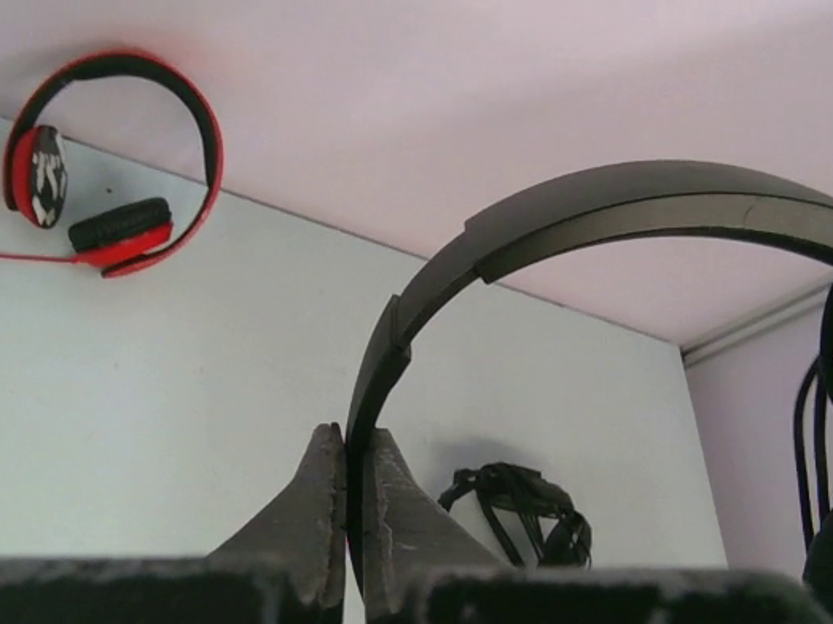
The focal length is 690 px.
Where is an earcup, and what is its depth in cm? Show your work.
Pixel: (37, 153)
Endpoints: (39, 126), (39, 225)
Span in the image = 225 − 126 = 99 px
Actual span ≈ 8.0 cm
Distance from the camera = focal length × actual span / span in the image = 690 × 8.0 / 99 = 55.8 cm
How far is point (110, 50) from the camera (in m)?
0.576
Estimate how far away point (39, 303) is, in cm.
58.3
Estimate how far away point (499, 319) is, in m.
0.866
